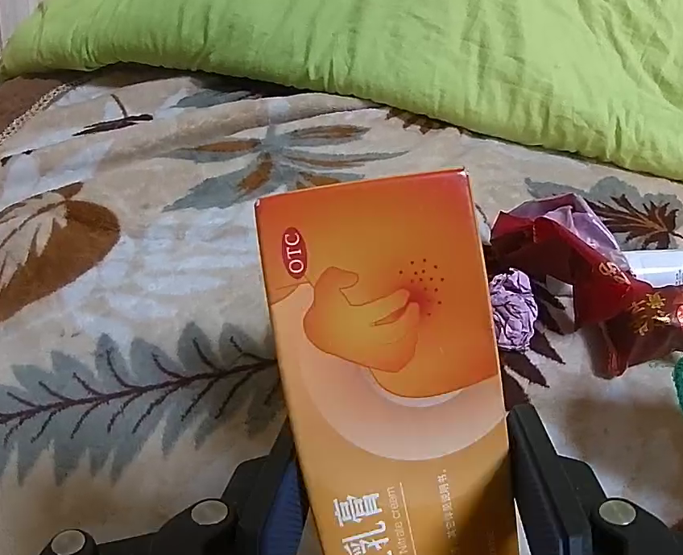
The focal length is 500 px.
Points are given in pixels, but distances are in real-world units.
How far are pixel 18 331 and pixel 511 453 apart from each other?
0.217 m

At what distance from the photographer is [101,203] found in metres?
0.267

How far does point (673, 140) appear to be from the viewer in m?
0.369

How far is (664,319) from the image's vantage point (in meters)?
0.193

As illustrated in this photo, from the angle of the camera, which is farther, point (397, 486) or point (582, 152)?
point (582, 152)

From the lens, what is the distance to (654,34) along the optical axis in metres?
0.401

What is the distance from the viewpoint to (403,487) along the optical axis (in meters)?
0.096

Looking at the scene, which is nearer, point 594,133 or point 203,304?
point 203,304

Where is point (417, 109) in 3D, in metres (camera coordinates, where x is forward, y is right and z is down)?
(0.403, 0.062, -0.143)

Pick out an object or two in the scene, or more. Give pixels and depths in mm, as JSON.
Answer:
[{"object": "red wrapper", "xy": [651, 317], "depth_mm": 195}, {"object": "crumpled purple wrapper", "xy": [513, 308], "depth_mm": 206}, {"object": "orange carton", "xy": [389, 396], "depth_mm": 98}]

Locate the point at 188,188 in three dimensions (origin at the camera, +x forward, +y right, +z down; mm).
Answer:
(297, -96, -55)

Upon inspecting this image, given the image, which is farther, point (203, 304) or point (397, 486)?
point (203, 304)

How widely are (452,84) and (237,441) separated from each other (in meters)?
0.336

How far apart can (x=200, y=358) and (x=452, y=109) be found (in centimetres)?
30.3

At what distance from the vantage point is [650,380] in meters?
0.204

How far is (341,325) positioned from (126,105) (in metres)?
0.395

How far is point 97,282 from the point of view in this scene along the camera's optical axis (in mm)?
227

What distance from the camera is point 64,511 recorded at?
0.139 metres
